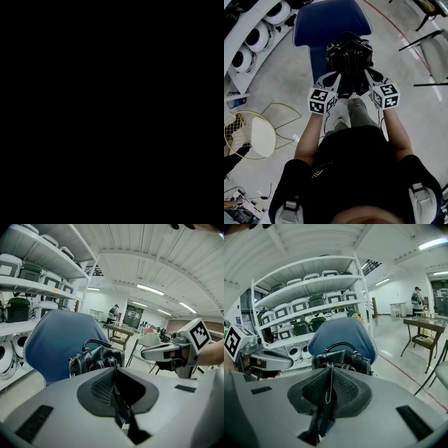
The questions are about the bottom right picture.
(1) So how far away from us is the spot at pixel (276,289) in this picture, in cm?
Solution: 70.3 cm.
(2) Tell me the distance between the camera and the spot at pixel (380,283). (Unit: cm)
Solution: 331.3 cm.
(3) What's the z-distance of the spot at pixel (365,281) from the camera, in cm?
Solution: 89.3 cm.
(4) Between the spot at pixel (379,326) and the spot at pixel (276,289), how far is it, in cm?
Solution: 351.5 cm.
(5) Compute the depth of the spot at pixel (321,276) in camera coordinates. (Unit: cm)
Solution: 89.8 cm.
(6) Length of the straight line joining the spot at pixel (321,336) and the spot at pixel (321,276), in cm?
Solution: 115.5 cm.
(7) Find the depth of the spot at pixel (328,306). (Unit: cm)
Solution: 88.2 cm.
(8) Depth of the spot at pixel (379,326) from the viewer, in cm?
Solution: 265.8 cm.
